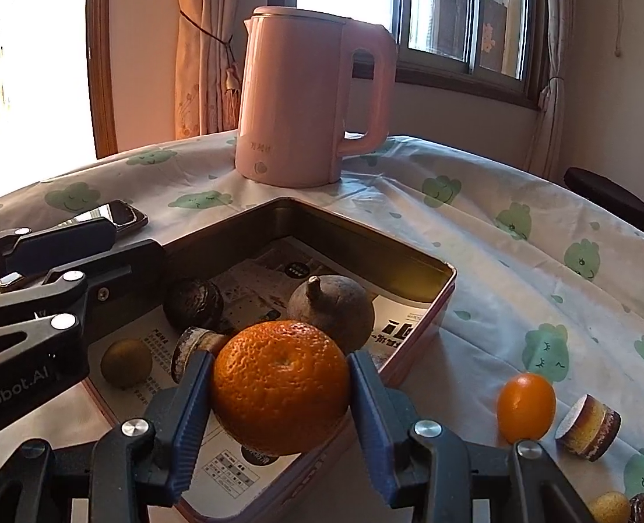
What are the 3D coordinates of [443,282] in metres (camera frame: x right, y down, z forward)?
(0.079, 0.013, 0.222)

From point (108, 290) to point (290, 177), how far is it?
0.32 metres

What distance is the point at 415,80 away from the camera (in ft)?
4.32

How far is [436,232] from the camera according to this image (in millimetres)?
343

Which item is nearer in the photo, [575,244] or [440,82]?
[575,244]

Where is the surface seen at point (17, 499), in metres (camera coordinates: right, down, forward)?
(-0.060, 0.050, 0.040)

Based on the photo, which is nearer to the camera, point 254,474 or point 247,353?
point 247,353

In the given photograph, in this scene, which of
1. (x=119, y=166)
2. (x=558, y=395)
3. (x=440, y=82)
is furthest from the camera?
(x=440, y=82)

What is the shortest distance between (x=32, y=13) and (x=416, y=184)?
42.95 inches

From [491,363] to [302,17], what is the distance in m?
0.36

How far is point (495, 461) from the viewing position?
69mm

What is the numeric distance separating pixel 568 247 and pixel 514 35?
2.10 metres

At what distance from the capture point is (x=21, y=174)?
775 millimetres

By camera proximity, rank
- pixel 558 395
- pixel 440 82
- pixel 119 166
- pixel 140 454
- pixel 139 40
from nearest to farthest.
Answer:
pixel 140 454
pixel 558 395
pixel 119 166
pixel 139 40
pixel 440 82

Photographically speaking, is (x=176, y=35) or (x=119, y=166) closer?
(x=119, y=166)

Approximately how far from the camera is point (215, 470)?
135mm

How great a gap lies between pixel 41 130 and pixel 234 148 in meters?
0.78

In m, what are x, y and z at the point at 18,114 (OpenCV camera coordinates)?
(-0.856, -0.440, 0.689)

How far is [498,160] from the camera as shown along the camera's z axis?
73.07 inches

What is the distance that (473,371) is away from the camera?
0.20 metres

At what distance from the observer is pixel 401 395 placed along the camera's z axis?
9.1 cm

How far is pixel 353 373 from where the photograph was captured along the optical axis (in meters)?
0.10

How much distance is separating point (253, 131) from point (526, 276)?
1.101 feet
